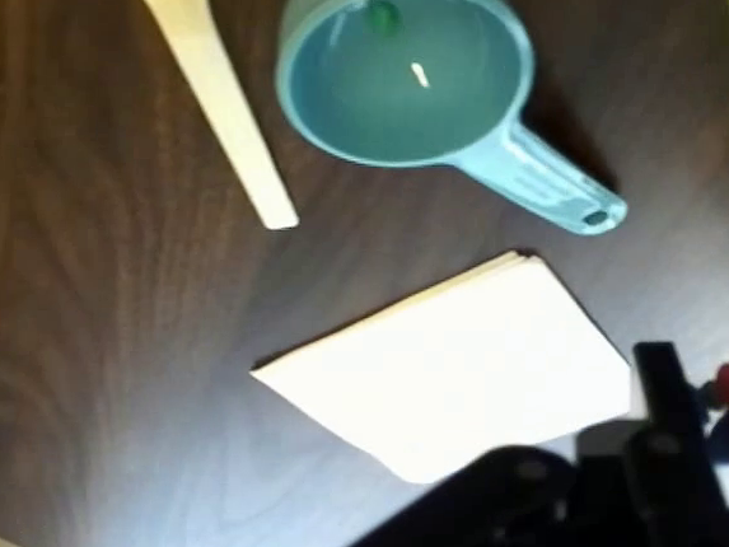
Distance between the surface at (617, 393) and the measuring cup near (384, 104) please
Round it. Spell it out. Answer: Twenty-one centimetres.
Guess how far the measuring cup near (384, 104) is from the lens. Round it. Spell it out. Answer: Twenty-five centimetres.
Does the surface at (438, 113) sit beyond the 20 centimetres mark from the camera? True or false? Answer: True.
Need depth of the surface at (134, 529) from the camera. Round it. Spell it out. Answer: Forty-eight centimetres.
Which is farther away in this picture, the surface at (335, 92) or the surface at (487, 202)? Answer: The surface at (487, 202).
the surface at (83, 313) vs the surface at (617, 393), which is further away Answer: The surface at (617, 393).
